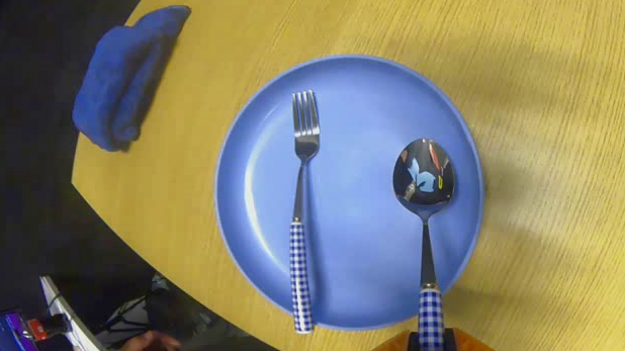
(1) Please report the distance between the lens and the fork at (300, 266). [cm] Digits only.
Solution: 21.5
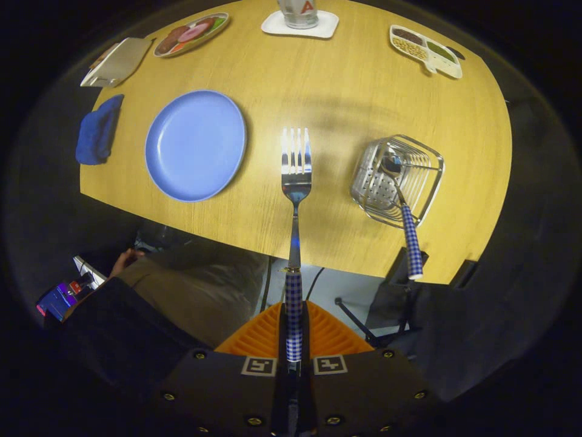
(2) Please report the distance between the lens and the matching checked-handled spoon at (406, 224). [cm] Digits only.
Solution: 18.1
